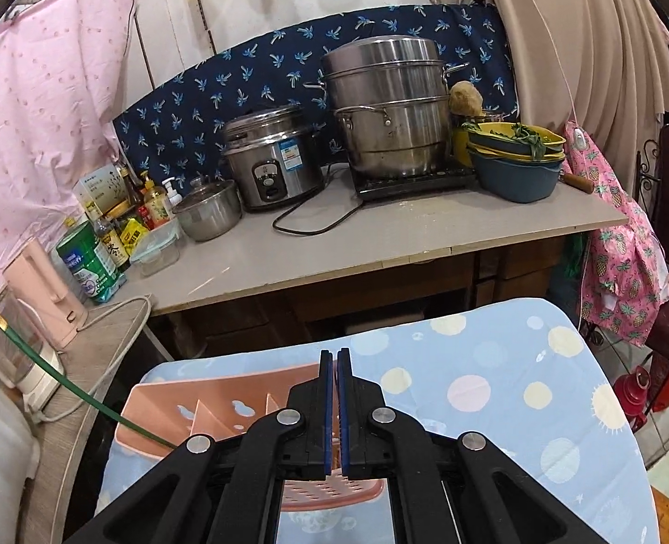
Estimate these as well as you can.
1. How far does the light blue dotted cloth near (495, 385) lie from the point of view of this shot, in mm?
258 millimetres
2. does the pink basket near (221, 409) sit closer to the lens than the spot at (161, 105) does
yep
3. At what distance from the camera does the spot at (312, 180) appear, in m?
0.737 metres
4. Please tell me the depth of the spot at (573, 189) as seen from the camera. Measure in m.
0.529 metres
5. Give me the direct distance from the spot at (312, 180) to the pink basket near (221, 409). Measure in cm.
64.3 centimetres
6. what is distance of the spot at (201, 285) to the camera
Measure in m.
0.522 metres
